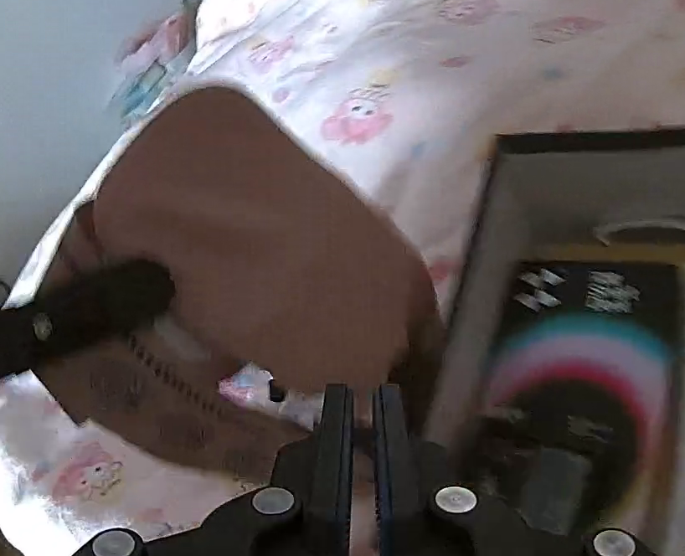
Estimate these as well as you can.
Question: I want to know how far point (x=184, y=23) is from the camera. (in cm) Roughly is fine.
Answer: approx. 205 cm

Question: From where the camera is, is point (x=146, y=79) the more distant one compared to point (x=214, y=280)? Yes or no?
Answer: yes

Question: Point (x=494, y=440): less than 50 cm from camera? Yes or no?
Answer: yes

